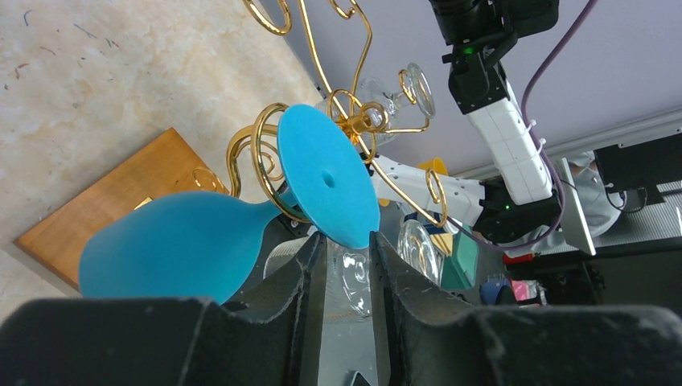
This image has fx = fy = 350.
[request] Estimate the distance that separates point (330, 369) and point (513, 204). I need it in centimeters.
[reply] My estimate is 41.3 cm.
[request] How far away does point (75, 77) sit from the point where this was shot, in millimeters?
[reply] Its depth is about 403 mm.
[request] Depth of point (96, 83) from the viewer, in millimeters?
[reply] Around 419 mm.
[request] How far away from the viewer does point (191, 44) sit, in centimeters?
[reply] Approximately 54.7 cm.
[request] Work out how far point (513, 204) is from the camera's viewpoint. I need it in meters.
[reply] 0.521 m or so.
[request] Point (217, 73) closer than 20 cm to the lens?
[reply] No.
